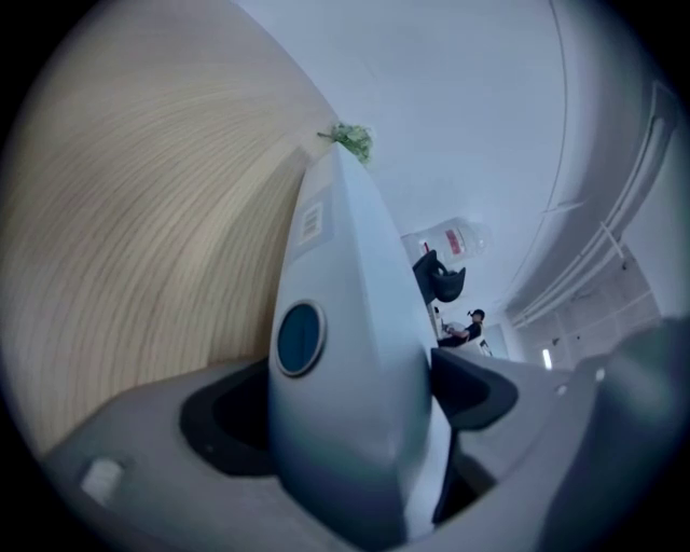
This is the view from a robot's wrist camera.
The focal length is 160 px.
Input: Looking at this photo, what's the depth of the point at (418, 252)?
A: 75 inches B: 26 inches C: 44 inches
Output: C
Input: I need to know: is the point at (218, 340) over 2 inches from the camera?
A: Yes B: No
Output: A
Input: distance from camera to the point at (413, 204)?
A: 84 inches B: 8 inches C: 18 inches D: 39 inches
Output: D
Input: depth from camera for the point at (498, 240)
A: 49 inches B: 34 inches C: 72 inches
Output: A
Input: Depth check: which is nearer the camera, the point at (261, 317) or the point at (472, 287)?
A: the point at (261, 317) B: the point at (472, 287)
Output: A
Input: How much distance separates the camera from the point at (470, 220)?
A: 68 inches B: 26 inches C: 42 inches D: 16 inches
Output: C
